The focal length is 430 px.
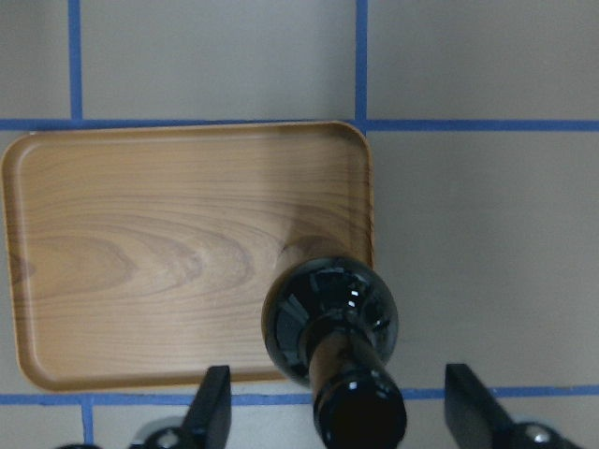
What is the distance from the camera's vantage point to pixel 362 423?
0.136 m

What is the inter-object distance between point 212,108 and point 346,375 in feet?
0.947

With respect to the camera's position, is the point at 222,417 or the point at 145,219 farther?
the point at 145,219

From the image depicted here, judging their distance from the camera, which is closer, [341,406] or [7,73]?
[341,406]

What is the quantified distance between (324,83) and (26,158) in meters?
0.262

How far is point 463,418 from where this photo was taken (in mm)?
134

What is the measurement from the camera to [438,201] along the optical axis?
0.384 meters

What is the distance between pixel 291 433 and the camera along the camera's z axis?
1.289 ft

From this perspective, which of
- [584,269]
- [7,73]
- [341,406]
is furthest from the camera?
[584,269]

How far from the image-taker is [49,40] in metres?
0.363

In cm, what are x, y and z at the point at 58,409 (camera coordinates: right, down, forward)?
(-21.9, 16.6, 38.4)

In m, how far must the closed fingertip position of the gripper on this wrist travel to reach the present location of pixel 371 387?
0.026

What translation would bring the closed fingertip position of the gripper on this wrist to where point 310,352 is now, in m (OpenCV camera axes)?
(-0.009, -0.004, 0.023)

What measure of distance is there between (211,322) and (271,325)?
180mm

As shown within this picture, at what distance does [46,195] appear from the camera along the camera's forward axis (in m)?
0.369

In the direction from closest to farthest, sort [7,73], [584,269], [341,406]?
[341,406] → [7,73] → [584,269]

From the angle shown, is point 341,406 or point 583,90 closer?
point 341,406

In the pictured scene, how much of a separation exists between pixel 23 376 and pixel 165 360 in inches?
4.70

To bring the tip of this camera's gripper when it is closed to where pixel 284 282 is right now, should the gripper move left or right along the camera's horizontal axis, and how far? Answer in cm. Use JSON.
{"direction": "left", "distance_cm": 2.2}

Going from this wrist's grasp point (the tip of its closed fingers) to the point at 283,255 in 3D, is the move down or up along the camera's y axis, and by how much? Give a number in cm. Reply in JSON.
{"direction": "up", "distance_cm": 3.1}

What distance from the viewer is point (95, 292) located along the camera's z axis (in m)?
0.376

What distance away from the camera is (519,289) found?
39.1cm

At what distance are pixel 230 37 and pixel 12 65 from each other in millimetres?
185

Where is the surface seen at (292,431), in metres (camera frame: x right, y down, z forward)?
(-0.010, 0.189, 0.393)

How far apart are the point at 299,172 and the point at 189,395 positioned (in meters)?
0.222

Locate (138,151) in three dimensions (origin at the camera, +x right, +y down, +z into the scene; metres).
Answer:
(-0.142, -0.062, 0.370)

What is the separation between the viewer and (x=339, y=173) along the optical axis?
376 millimetres
